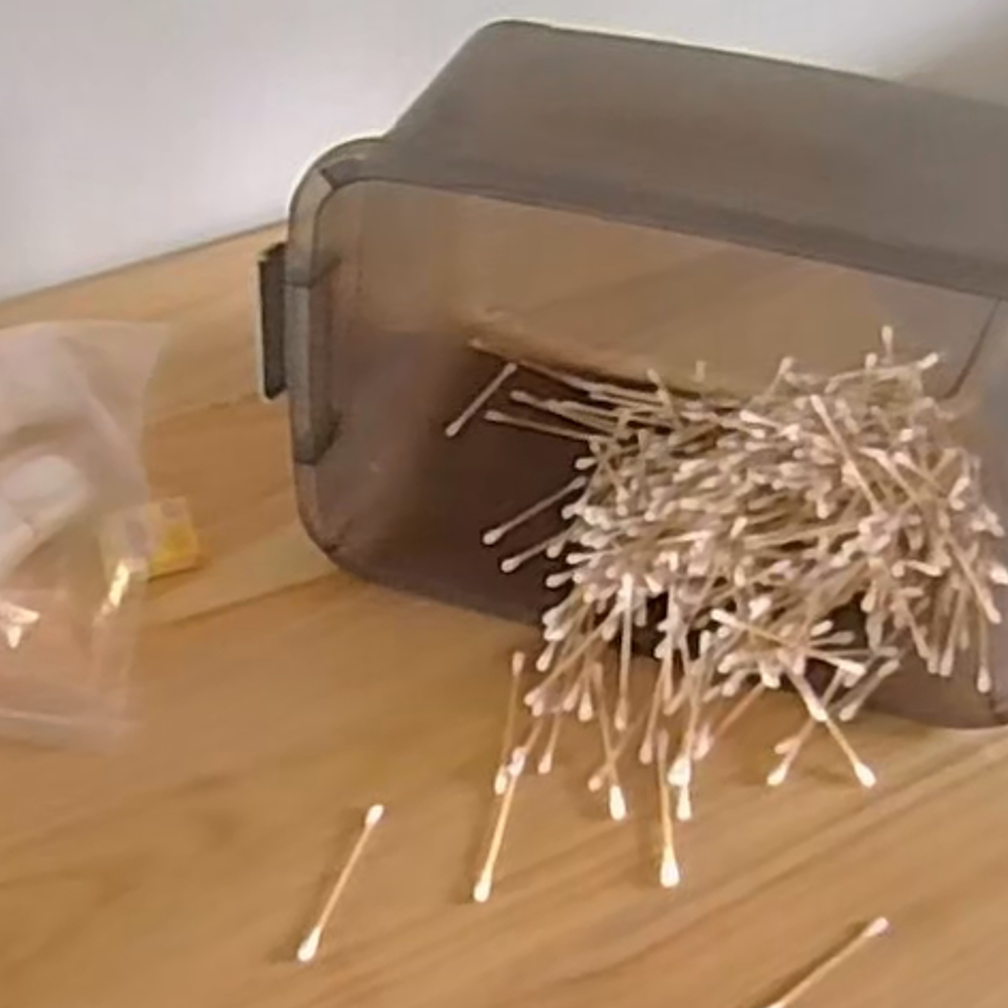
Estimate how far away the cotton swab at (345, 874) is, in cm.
55.6
